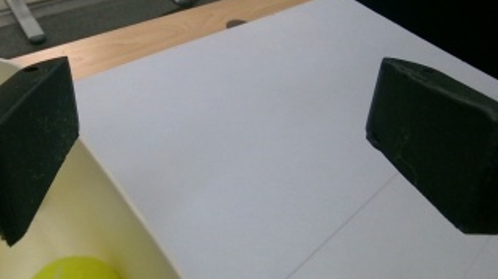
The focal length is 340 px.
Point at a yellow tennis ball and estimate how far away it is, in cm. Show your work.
Position in the image: (74, 273)
Edges: (36, 273), (117, 273)
Apparent size = 117 - 36 = 81 px
Real size ≈ 4.6 cm
Distance from the camera = focal length * real size / apparent size = 340 * 4.6 / 81 = 19.3 cm
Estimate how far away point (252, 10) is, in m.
0.622
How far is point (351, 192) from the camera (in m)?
0.338
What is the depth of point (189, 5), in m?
1.887
